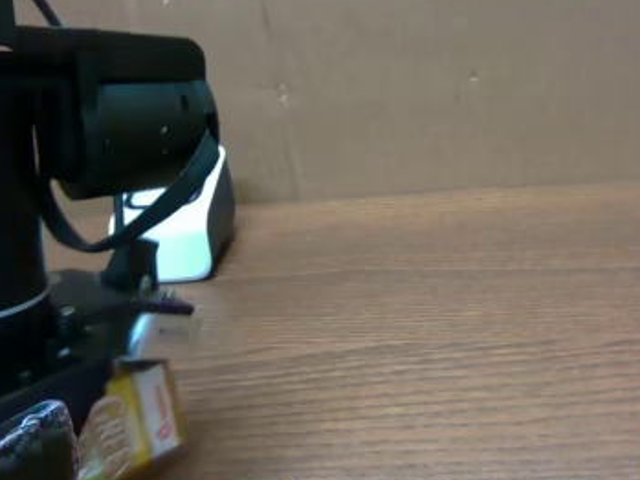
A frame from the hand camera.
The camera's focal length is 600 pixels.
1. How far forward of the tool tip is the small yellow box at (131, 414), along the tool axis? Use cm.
15.6
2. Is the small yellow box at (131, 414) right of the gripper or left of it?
left
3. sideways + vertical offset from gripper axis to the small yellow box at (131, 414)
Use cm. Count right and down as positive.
(-11.5, 14.3)
